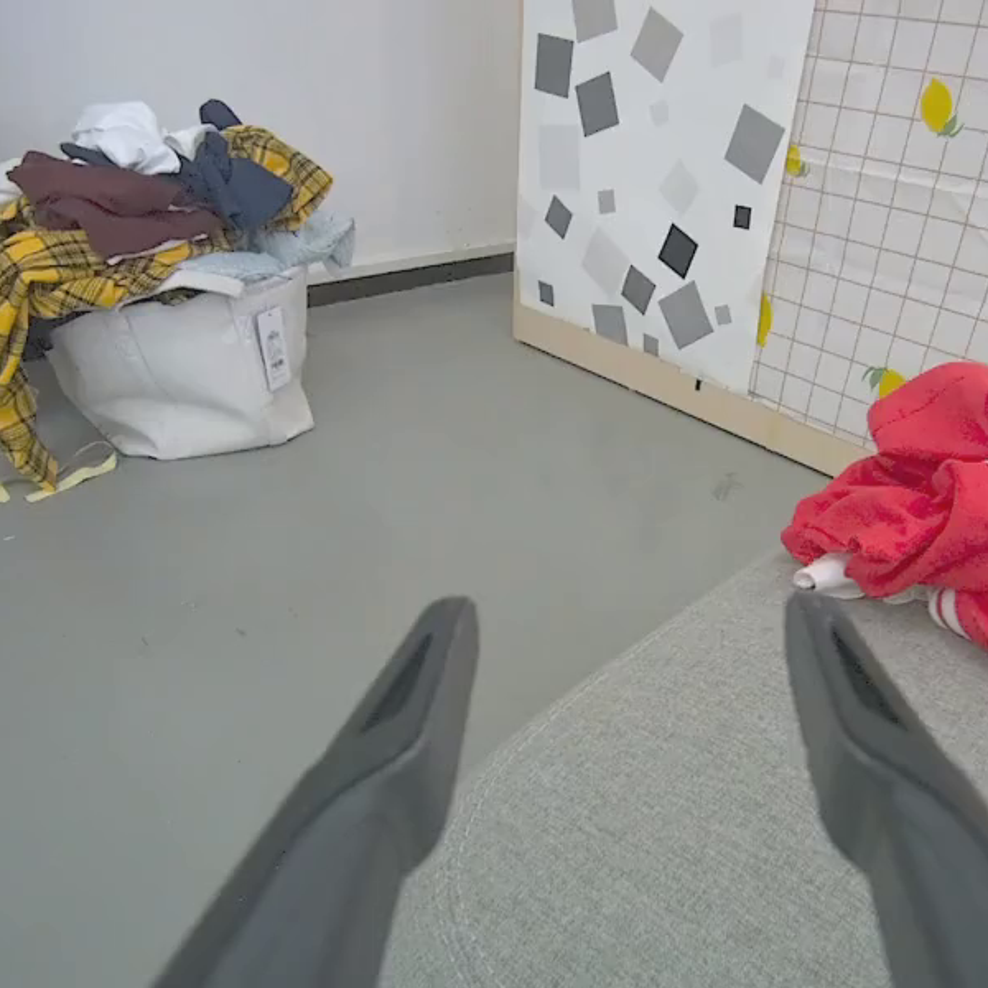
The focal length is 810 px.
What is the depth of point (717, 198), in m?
1.209
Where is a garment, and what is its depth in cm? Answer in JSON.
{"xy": [94, 200], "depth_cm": 96.1}
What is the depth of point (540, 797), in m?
0.286
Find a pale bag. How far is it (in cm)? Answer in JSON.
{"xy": [167, 368], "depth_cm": 111.0}
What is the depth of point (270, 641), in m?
0.906
